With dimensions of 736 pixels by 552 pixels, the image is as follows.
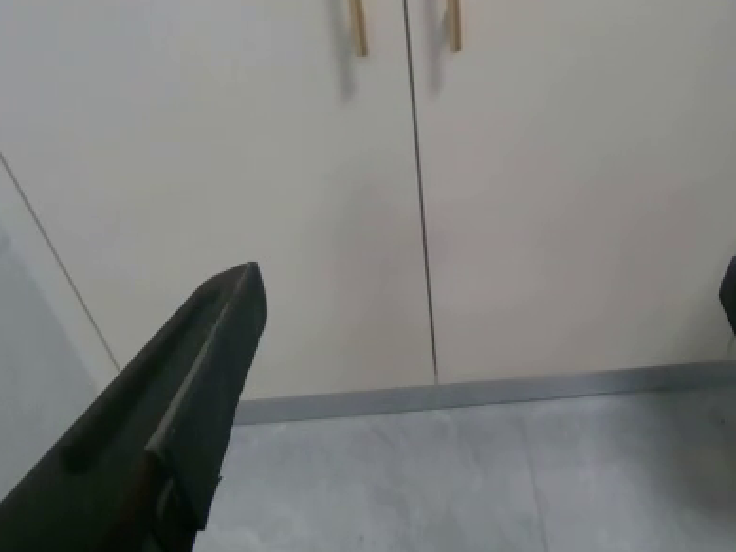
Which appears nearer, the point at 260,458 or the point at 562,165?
the point at 562,165

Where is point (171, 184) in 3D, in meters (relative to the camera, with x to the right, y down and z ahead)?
(-0.181, -0.083, 0.601)

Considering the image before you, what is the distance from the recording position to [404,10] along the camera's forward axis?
0.503 m

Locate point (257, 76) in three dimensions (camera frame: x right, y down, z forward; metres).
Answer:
(-0.091, -0.166, 0.538)

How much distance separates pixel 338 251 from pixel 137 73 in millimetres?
238

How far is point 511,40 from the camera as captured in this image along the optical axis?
1.688ft

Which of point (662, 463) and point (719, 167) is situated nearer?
point (719, 167)

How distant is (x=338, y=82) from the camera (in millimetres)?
539

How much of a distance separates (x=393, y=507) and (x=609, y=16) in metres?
0.608

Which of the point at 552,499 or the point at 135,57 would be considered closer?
the point at 135,57

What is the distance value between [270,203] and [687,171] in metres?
0.417

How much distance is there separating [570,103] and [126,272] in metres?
0.471

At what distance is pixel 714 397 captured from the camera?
0.822 m

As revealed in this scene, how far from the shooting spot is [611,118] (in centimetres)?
55.3

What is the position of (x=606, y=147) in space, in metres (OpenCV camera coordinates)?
(0.229, -0.124, 0.572)

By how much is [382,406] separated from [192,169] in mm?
431

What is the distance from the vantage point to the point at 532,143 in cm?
57.1

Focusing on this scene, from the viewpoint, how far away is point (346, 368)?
749 mm

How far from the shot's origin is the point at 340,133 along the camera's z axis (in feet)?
1.865

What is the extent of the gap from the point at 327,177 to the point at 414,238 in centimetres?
10.9

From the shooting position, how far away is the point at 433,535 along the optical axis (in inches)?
29.09
